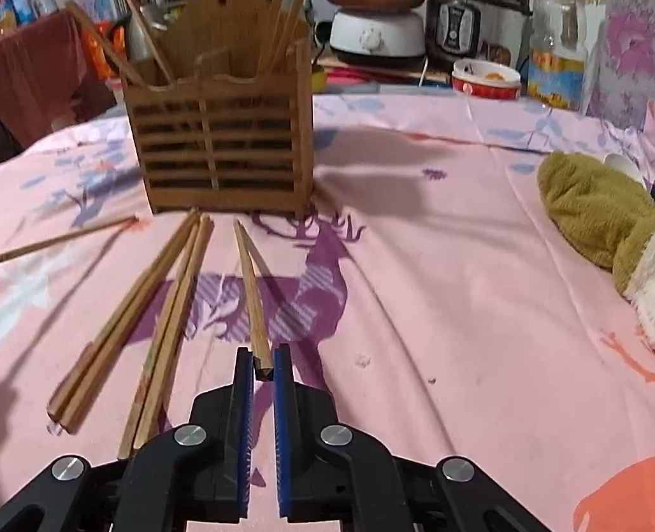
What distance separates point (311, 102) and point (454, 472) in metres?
0.299

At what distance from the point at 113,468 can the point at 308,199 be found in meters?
0.283

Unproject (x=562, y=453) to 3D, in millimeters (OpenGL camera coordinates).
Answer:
(117, -88, -148)

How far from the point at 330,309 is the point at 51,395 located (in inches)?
6.71

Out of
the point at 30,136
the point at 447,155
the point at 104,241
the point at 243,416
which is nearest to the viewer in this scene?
the point at 243,416

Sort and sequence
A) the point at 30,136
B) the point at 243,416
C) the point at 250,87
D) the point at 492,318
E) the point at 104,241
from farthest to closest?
the point at 30,136, the point at 104,241, the point at 250,87, the point at 492,318, the point at 243,416

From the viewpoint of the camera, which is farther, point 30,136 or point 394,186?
point 30,136

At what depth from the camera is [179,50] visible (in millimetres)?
291

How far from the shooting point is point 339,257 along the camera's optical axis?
0.869 ft

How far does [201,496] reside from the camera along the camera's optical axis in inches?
2.38

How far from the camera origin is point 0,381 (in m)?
0.171

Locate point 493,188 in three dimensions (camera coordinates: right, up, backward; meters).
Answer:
(0.160, 0.071, -0.345)

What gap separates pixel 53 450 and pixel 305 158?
0.877ft

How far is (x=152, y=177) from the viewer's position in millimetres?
307

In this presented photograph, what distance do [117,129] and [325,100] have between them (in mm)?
324

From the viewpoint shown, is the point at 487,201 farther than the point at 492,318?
Yes

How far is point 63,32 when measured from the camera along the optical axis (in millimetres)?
1403

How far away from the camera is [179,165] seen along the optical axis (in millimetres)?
302

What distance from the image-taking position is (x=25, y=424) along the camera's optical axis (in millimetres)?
153

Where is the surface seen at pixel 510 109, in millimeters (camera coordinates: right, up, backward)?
(277, 223, -499)

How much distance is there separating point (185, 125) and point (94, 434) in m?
0.233

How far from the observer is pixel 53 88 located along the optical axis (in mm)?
1438

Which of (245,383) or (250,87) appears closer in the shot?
(245,383)
